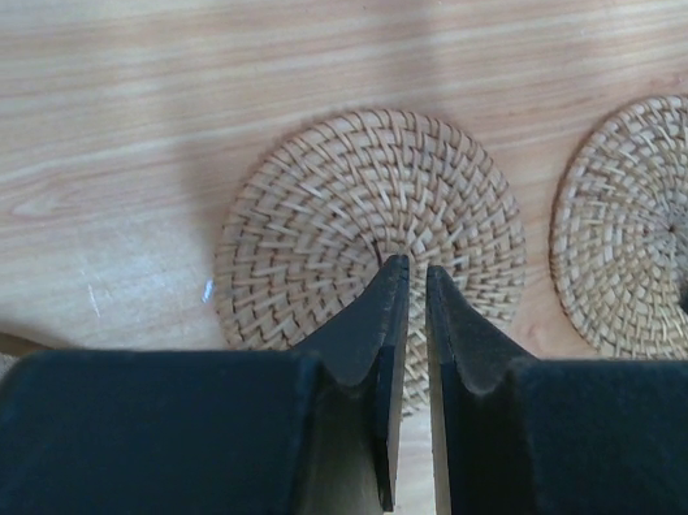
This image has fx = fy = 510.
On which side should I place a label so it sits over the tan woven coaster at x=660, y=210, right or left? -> right
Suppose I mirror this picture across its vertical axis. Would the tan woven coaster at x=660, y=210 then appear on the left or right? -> left
